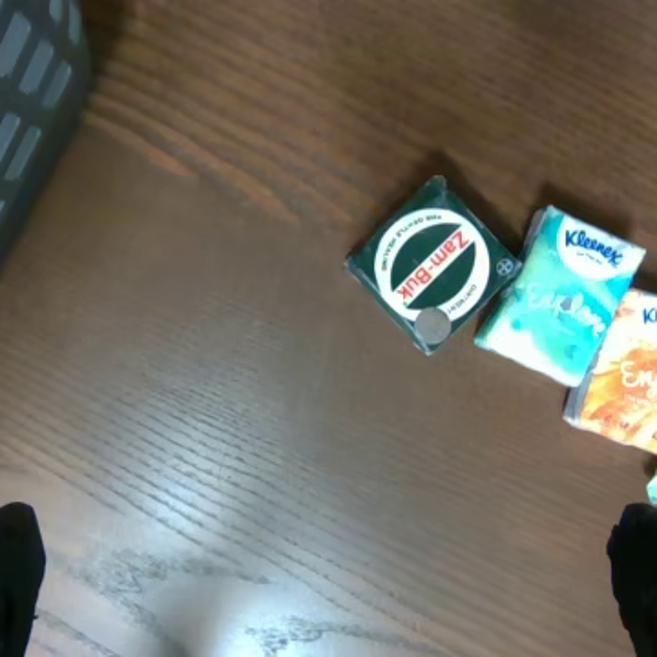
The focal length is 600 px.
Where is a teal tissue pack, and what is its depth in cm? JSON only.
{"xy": [544, 329], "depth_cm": 28.0}
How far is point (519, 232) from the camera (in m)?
0.308
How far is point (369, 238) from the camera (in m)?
0.310
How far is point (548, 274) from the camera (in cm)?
27.9
